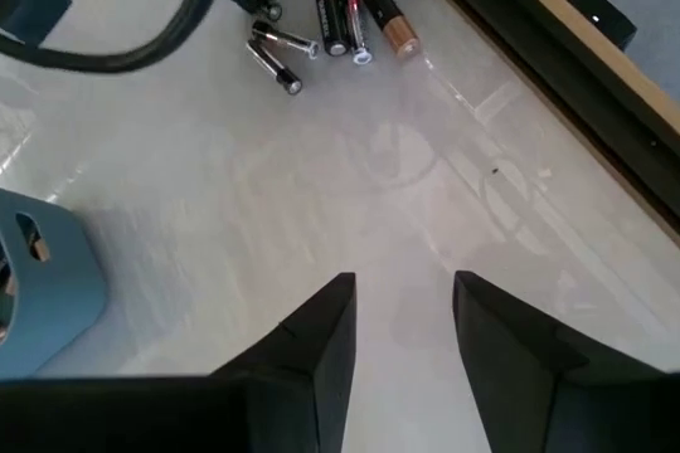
Q: The gripper tips — how far from the grey-blue tray at (x=22, y=283)?
A: About 203 mm
